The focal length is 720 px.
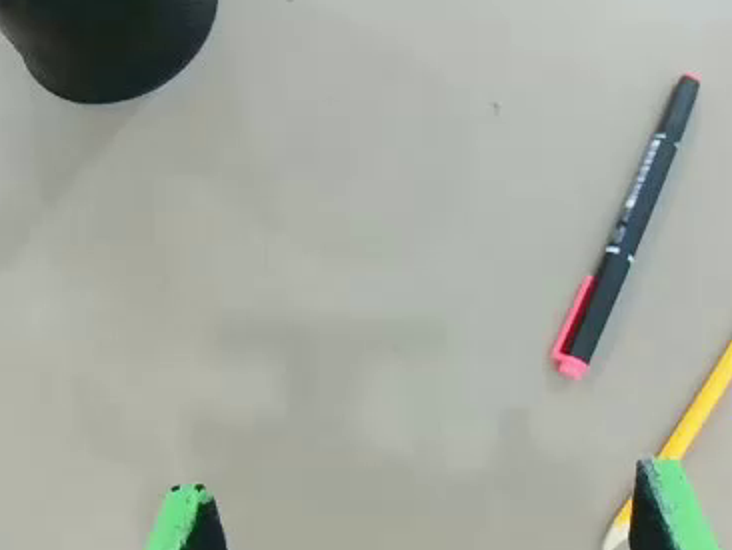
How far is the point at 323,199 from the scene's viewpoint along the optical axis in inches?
9.99

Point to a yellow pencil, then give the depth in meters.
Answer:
(725, 367), 0.252 meters

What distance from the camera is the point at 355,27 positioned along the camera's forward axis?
265mm

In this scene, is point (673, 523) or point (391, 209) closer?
point (673, 523)

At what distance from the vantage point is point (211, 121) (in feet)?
0.836

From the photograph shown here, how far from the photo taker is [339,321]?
24.8cm

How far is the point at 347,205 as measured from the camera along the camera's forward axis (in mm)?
254

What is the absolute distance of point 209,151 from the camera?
25.3 cm

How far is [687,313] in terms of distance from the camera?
25.8 centimetres

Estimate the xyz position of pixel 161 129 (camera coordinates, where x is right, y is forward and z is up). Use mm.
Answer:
(-74, 253, 53)

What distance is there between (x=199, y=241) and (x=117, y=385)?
5.7 centimetres

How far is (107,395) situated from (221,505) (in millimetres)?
54

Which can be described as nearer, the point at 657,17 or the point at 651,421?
the point at 651,421

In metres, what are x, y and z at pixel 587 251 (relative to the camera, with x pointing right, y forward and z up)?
(0.081, 0.258, 0.009)

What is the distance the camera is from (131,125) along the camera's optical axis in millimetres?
252

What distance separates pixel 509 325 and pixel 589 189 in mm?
61

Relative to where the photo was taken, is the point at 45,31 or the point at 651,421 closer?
the point at 45,31

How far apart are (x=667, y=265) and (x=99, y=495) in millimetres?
225
